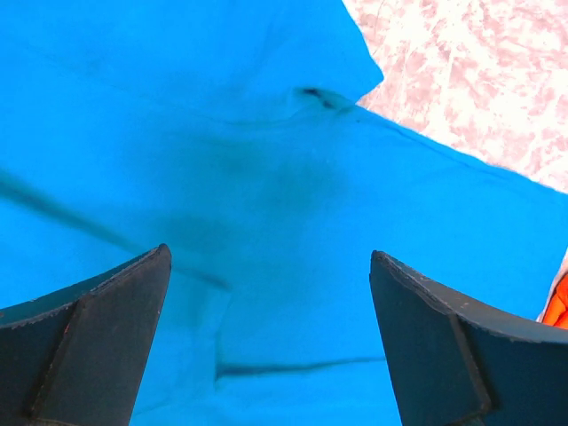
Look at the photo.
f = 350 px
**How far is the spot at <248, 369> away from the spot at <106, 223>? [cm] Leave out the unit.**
15.5

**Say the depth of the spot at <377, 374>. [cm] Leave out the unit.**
33.3

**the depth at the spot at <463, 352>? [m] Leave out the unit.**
0.071

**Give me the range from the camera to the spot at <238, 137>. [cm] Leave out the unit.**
22.4

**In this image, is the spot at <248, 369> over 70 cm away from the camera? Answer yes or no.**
no

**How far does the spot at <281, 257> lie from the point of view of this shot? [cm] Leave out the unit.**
25.9

